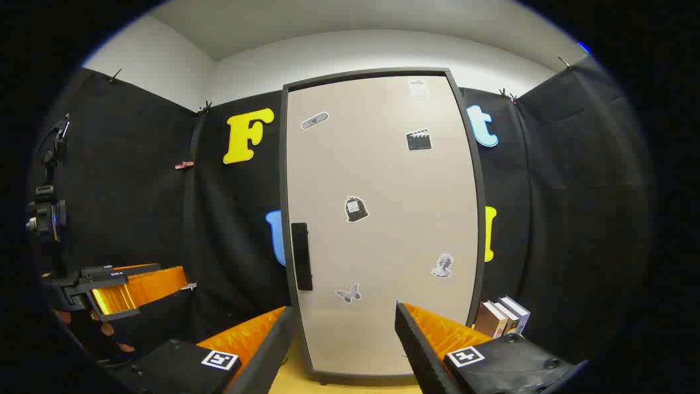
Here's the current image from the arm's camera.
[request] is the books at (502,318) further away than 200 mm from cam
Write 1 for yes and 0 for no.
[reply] 1
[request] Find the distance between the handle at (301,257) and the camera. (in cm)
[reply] Around 34 cm.
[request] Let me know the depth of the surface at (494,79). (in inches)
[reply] Around 37 in.
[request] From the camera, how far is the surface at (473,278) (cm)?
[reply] Around 28 cm.
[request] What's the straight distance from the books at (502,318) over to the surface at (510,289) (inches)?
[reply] Around 28 in.
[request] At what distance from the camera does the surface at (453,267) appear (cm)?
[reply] Around 29 cm.
